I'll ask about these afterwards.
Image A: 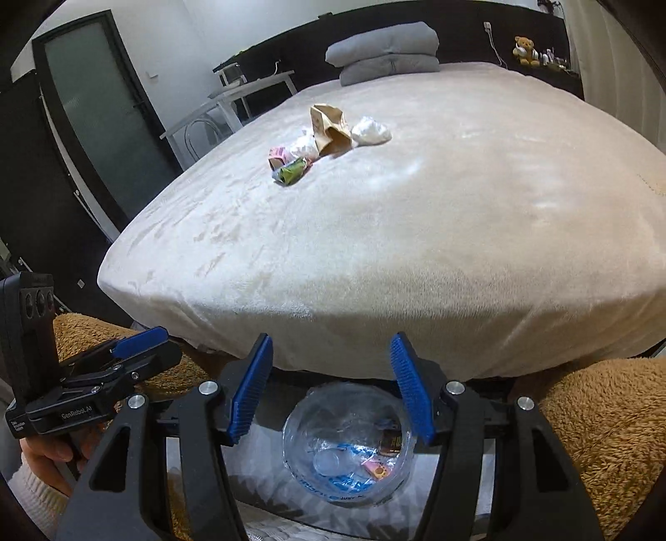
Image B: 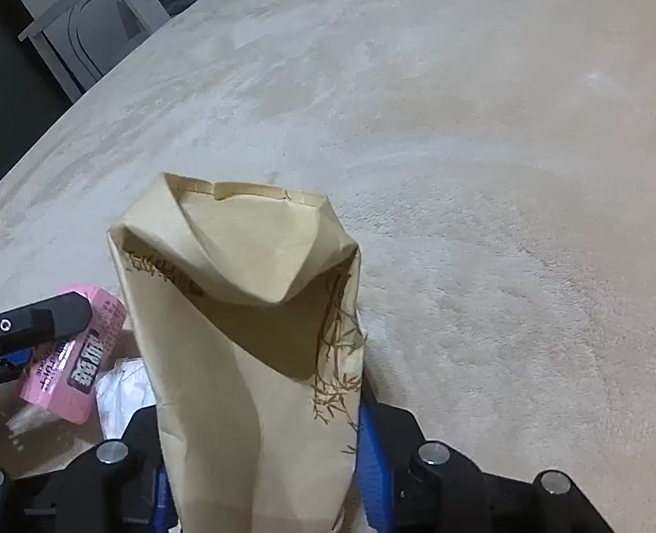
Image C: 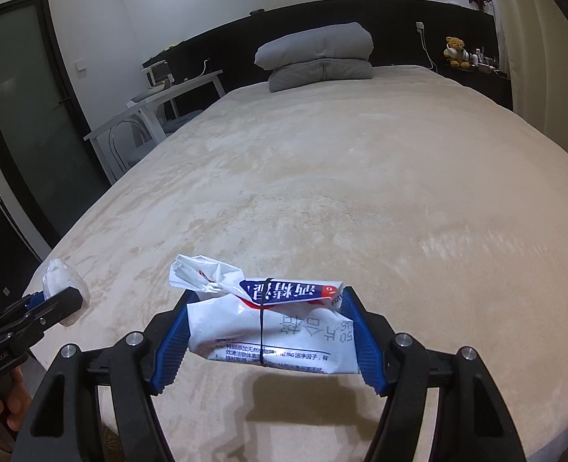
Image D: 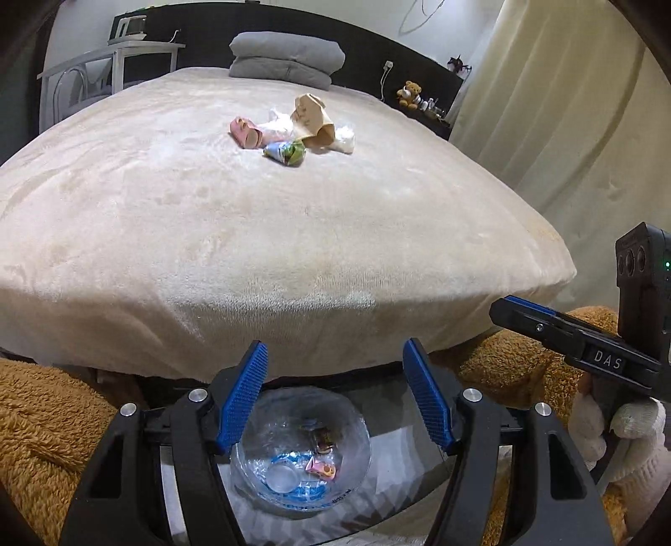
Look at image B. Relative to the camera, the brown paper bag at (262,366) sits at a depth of 0.097m.
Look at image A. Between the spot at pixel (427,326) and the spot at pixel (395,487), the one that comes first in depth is the spot at pixel (427,326).
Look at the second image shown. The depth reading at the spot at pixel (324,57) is 0.330m.
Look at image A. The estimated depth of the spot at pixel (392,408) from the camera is 0.415m.
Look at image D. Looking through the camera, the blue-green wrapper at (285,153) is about 0.275m away.
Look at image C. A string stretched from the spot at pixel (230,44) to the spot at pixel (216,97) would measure 0.464m.
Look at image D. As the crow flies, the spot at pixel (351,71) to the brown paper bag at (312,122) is 1.862m.
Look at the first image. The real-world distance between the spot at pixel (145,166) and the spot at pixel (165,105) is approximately 0.515m.
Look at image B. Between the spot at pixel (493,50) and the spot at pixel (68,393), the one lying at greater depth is the spot at pixel (493,50).
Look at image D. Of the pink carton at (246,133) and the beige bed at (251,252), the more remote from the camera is the pink carton.
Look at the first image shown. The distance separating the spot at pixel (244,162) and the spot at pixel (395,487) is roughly 0.701m.
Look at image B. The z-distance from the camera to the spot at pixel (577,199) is 0.163m.
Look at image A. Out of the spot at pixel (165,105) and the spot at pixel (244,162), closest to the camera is the spot at pixel (244,162).
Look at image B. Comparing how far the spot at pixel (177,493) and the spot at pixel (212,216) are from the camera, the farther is the spot at pixel (212,216).
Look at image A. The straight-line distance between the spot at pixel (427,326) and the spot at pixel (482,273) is 0.063m.
